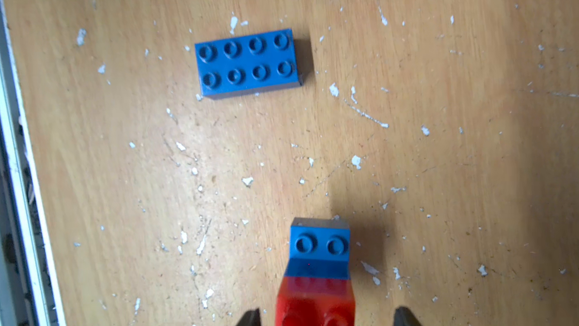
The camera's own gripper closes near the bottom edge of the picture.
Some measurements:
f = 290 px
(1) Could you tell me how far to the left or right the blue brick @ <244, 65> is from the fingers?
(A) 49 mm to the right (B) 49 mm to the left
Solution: (B) 49 mm to the left
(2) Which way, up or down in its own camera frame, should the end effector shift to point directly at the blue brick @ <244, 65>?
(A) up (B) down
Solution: (A) up
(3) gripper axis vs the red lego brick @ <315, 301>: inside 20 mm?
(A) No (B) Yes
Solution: (B) Yes
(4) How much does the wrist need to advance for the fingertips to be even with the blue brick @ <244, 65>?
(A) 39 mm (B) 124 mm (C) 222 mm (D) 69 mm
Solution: (B) 124 mm
